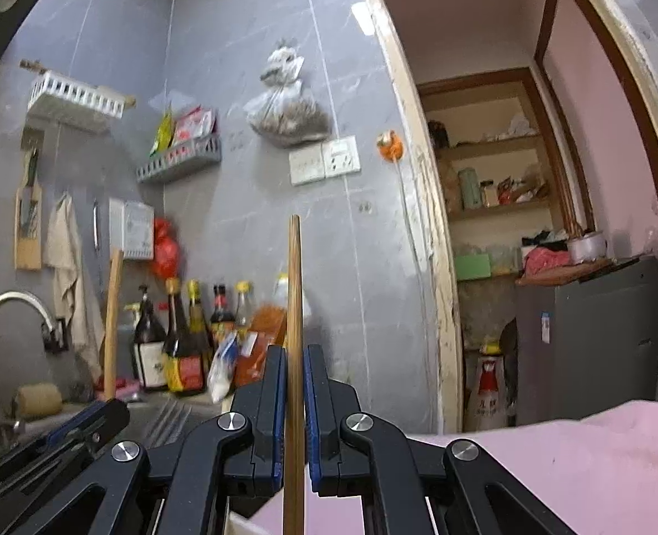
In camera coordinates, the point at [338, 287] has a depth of 77 cm.
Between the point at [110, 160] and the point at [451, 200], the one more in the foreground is the point at [110, 160].
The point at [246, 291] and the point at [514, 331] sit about 126 cm from each other.
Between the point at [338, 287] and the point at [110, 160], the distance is 71 cm.
